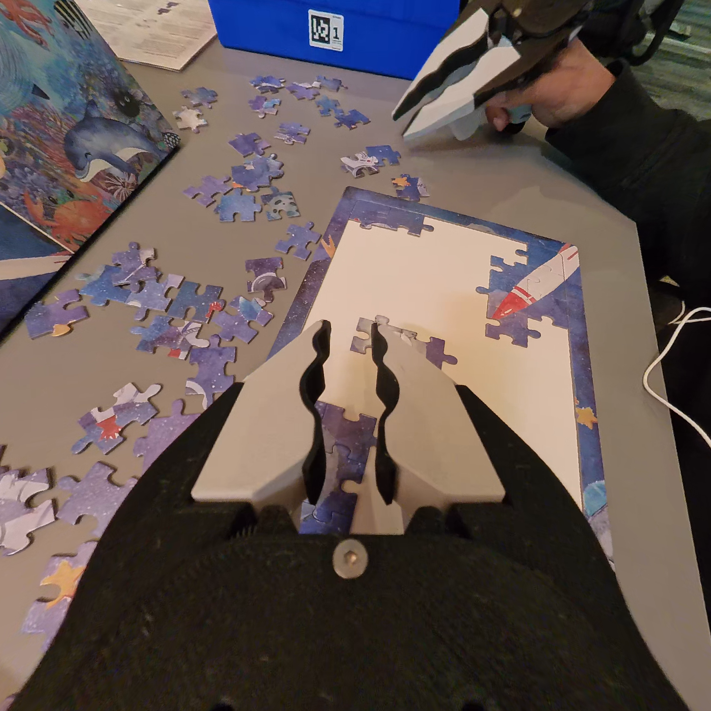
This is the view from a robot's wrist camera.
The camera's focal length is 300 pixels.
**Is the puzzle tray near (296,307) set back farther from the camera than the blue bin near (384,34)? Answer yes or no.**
No

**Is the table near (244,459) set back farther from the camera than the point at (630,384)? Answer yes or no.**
No

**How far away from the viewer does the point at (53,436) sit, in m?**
Close to 0.161 m.

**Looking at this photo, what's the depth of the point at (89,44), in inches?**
I'd say 8.5 in.

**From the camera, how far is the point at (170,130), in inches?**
10.6 in or so.

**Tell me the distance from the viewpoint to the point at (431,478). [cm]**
Estimated at 6.7 cm.

